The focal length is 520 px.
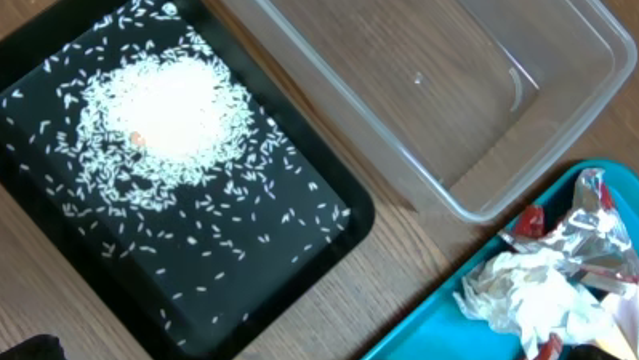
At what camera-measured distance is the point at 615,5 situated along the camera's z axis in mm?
486

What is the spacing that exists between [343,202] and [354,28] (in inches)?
5.86

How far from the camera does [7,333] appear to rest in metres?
0.366

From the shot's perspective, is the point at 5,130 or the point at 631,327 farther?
the point at 631,327

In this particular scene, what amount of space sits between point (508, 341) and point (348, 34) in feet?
0.934

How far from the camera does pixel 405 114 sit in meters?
0.437

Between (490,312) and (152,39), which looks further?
(152,39)

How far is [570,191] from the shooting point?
1.446 ft

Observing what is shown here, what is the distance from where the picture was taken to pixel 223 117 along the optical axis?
409 millimetres

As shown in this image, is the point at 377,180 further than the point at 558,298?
Yes

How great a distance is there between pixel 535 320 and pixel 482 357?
7.4cm

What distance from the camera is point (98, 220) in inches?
15.11

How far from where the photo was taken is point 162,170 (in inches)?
15.58

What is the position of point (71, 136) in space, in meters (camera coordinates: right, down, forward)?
(-0.187, -0.033, 0.389)

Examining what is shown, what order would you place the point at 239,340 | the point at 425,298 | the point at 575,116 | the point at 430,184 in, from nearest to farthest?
the point at 430,184 < the point at 575,116 < the point at 239,340 < the point at 425,298

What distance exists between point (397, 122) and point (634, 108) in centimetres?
22.6

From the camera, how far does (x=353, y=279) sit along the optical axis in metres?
0.412

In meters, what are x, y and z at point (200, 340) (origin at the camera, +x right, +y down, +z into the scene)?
(-0.088, 0.119, 0.385)

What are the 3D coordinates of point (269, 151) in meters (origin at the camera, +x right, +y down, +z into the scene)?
(-0.039, -0.023, 0.412)

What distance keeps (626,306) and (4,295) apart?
18.66 inches

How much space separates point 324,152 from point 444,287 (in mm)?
141

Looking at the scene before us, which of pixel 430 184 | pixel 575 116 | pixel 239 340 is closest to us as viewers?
pixel 430 184

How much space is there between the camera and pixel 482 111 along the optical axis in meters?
0.449
